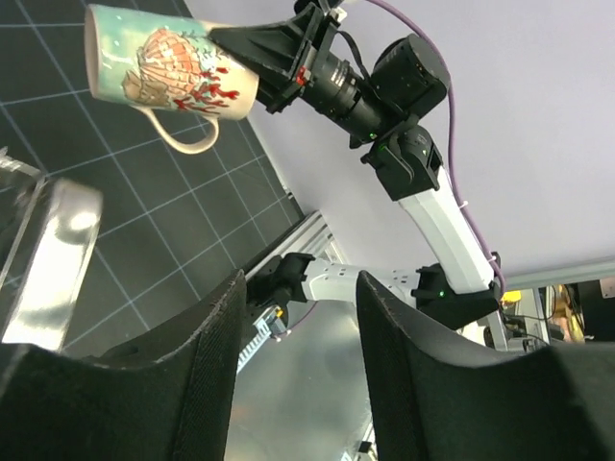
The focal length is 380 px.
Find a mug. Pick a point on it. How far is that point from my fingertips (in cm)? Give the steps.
Where the fingertips would meet: at (299, 279), depth ≈ 14.9 cm
Mug: at (150, 61), depth ≈ 31.8 cm
Forward = object depth - fingertip depth = 31.8 - 14.9 = 16.9 cm
Right of the fingertips ≈ -13.1 cm
Down from the fingertips ≈ -16.3 cm
Total distance = √(forward² + right² + down²) = √(16.9² + (-13.1)² + (-16.3)²) = 26.9 cm
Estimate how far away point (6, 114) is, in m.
0.516
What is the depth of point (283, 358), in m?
0.780
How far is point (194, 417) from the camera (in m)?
0.081
